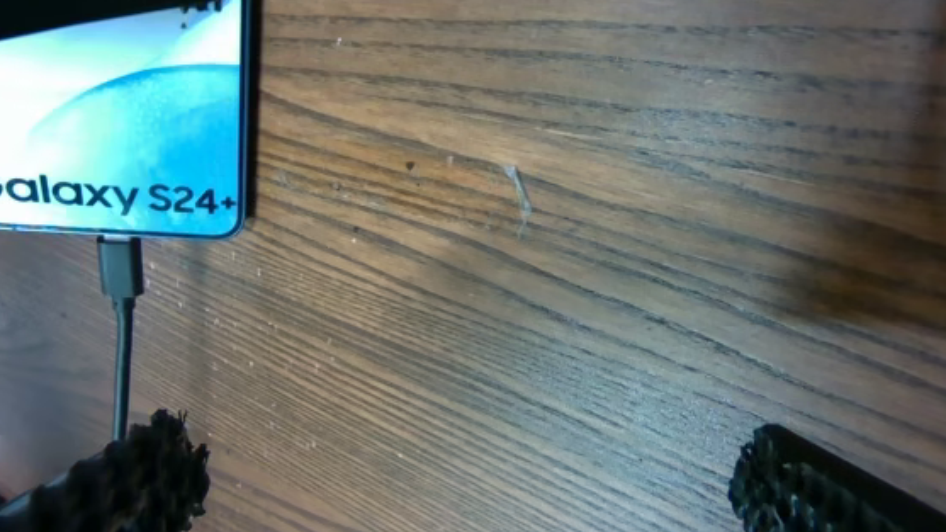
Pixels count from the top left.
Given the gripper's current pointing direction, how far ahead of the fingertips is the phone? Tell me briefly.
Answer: Something like 9.7 centimeters.
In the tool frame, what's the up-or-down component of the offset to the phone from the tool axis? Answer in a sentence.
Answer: You need 4.1 centimeters up.
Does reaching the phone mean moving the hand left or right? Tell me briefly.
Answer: Confirmed: left.
